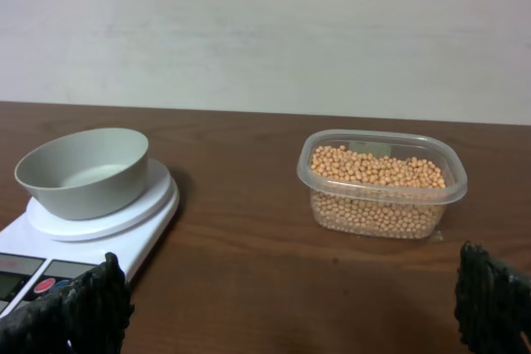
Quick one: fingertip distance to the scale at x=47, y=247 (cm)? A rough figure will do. 31
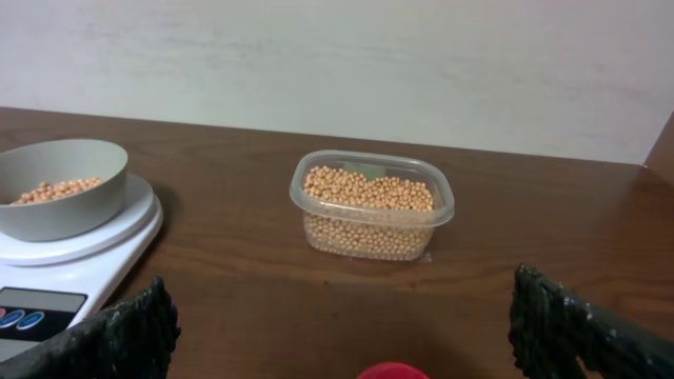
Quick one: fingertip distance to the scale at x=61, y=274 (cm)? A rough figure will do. 29
